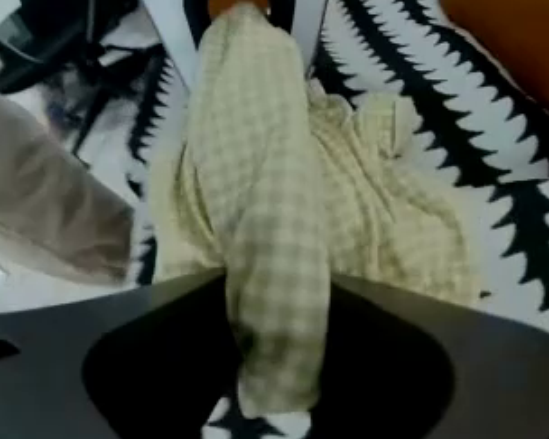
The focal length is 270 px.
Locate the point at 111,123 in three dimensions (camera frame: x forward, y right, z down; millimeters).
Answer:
(1312, -916, -482)

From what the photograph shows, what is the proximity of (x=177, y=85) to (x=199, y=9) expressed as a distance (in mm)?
186

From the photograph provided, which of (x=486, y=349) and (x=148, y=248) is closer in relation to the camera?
(x=486, y=349)

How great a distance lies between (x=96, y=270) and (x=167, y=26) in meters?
0.444

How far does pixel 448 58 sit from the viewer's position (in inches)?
7.64

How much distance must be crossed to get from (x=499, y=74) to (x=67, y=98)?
1.993m

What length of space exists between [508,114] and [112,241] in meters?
0.522

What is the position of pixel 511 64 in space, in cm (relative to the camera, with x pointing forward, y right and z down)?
(16.3, 20.6, -11.4)

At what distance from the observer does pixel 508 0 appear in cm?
13.7

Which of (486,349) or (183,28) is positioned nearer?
(486,349)

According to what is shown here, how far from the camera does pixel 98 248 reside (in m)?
0.409

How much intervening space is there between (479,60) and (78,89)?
1.835m

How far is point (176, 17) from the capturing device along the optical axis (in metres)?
0.112

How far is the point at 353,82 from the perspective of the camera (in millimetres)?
218

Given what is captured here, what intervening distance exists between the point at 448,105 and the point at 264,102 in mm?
157

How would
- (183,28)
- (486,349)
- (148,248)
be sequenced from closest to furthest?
1. (486,349)
2. (183,28)
3. (148,248)

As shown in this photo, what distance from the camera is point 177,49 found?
0.408ft

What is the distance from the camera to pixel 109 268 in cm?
44.3

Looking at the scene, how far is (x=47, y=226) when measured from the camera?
1.085 ft

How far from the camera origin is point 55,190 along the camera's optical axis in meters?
0.319

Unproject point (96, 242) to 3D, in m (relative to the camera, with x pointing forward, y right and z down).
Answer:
(0.401, -0.278, 0.051)

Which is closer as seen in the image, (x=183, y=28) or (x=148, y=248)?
(x=183, y=28)

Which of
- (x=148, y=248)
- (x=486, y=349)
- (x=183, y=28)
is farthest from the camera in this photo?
(x=148, y=248)
